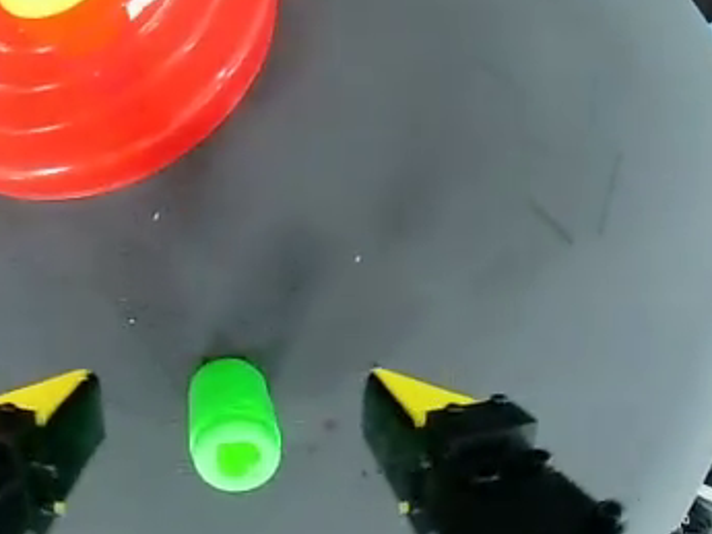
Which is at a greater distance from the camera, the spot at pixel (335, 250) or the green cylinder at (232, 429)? spot at pixel (335, 250)
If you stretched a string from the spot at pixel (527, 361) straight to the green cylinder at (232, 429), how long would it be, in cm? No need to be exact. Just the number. 15
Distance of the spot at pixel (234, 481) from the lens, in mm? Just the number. 99
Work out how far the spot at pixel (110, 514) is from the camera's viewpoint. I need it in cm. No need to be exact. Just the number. 14
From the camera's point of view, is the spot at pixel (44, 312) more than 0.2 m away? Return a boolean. false
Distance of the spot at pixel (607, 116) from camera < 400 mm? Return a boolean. true
